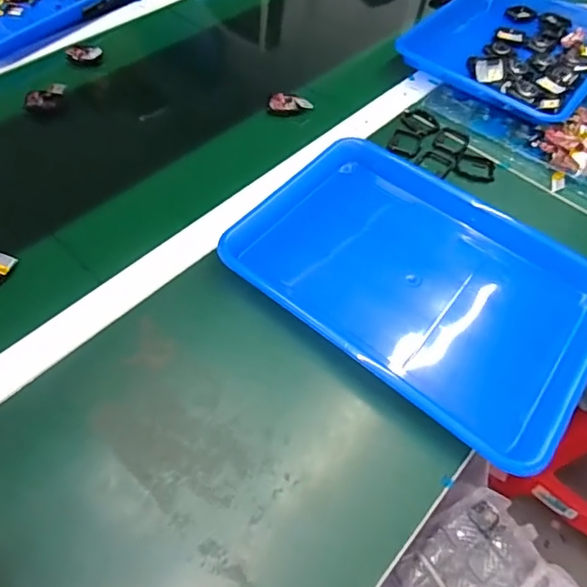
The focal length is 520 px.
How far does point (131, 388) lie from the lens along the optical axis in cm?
43.7

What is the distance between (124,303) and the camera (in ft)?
1.576

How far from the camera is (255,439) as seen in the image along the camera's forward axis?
0.430 metres

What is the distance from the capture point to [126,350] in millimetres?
457

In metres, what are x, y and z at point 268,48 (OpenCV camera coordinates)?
(-0.115, -1.101, 2.234)

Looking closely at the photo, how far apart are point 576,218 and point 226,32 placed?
1955mm

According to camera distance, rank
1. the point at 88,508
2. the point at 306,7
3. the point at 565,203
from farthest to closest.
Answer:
the point at 306,7 > the point at 565,203 > the point at 88,508

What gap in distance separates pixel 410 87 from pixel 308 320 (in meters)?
0.421

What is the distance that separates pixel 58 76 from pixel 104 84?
1.822ft

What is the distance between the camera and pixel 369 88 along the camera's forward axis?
2.340ft

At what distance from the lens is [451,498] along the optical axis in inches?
36.53

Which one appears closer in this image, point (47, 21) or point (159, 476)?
point (159, 476)

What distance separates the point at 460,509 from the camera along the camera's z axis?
90.7cm

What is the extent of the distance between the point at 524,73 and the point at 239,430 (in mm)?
618

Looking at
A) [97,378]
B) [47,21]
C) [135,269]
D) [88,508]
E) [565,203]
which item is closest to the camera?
[88,508]

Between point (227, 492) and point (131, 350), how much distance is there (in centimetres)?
14.8

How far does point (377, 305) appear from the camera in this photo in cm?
52.4

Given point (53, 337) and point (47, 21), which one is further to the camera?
point (47, 21)

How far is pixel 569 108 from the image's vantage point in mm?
673

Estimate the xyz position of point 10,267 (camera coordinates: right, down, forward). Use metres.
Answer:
(-0.279, -0.025, 0.483)

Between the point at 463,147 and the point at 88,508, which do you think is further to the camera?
the point at 463,147

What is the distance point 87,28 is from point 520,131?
640 mm

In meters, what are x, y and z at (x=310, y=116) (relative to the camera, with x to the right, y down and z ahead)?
(0.021, -0.240, 0.683)
